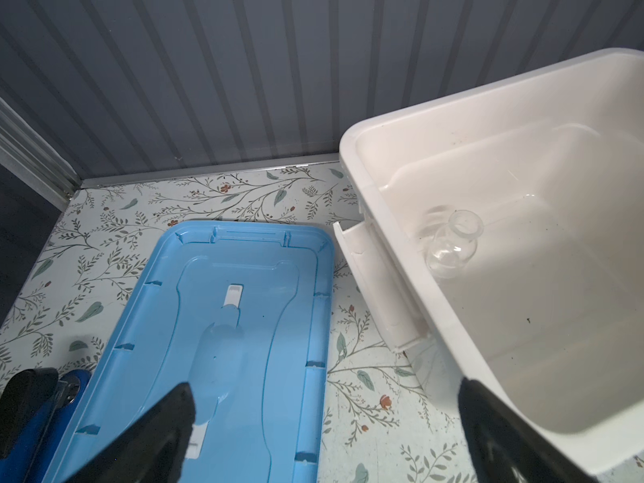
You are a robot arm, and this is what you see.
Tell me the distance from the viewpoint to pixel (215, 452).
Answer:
About 258 millimetres from the camera.
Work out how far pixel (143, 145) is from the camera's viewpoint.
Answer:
The depth is 467 millimetres.
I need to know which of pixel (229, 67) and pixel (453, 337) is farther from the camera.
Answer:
pixel (229, 67)
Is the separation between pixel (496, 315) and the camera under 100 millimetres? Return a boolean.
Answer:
False
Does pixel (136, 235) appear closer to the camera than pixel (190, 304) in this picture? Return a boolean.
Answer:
False
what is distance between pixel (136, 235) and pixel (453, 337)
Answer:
About 439 millimetres.
